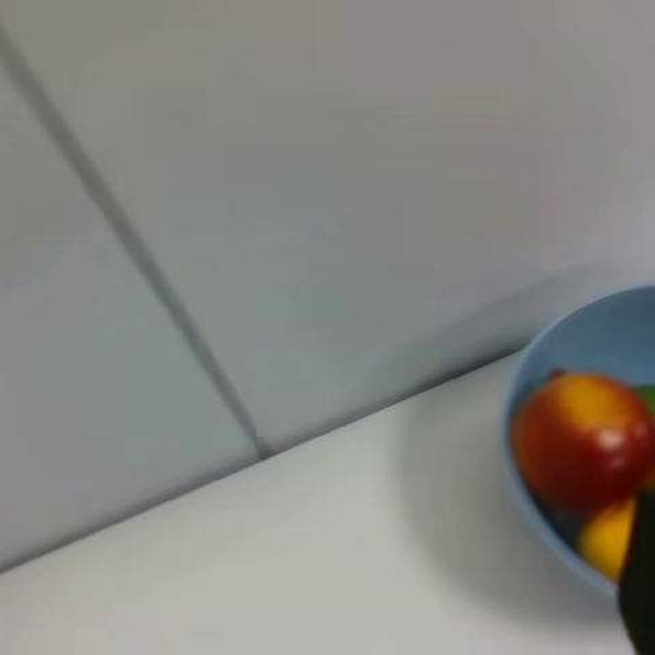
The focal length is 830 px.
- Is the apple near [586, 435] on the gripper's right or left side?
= right
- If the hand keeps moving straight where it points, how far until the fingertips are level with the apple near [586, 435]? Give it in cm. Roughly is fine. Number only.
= 25
